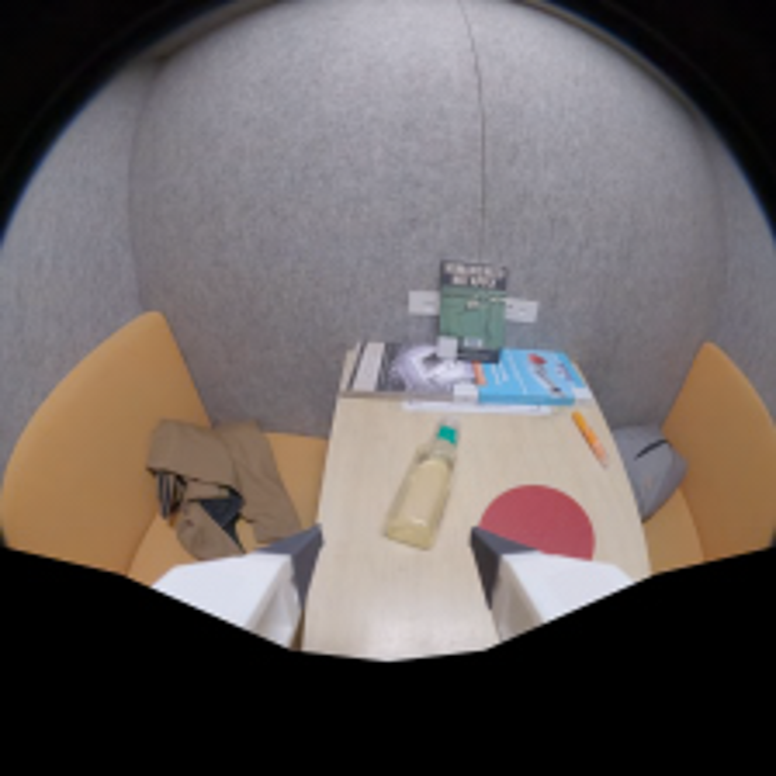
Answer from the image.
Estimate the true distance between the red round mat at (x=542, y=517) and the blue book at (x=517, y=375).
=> 31.6 cm
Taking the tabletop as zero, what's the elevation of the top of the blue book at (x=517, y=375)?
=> 2.6 cm
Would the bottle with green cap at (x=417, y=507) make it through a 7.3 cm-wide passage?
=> Yes
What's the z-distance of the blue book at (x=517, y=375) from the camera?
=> 58.8 cm
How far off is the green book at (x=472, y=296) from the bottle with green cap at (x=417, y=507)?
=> 43.3 cm
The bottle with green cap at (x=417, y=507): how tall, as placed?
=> 5.1 cm
